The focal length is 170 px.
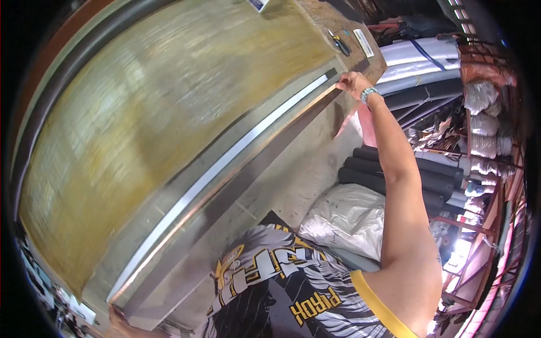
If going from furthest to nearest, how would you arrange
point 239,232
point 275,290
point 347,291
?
point 239,232 → point 275,290 → point 347,291

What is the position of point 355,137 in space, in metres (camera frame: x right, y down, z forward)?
(1.029, -0.470, 1.954)

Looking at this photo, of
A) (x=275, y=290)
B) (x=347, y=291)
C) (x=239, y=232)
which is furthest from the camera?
(x=239, y=232)

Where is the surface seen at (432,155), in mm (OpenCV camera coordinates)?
(1830, -234, 1335)

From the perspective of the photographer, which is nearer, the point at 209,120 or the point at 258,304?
the point at 258,304

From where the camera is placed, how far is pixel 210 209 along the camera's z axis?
0.441 metres

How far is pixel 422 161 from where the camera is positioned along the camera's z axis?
47.89 inches

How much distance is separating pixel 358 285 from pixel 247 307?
6.01 inches

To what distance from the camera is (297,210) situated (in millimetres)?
1622

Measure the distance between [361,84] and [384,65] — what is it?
79.8 centimetres

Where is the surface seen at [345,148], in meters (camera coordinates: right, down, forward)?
(0.848, -0.321, 1.886)

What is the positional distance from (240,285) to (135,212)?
330mm

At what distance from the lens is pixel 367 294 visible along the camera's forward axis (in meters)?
0.147

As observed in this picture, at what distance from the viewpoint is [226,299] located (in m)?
0.219

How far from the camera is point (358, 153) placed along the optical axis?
1835 millimetres

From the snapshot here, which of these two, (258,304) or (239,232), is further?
(239,232)

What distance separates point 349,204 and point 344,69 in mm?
1106

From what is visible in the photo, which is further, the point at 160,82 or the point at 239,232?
the point at 239,232

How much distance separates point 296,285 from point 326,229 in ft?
4.366

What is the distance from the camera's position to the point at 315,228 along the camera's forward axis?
4.835ft

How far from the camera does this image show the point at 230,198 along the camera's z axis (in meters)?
0.467

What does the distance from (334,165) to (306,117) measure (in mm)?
1383

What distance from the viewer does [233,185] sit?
463mm
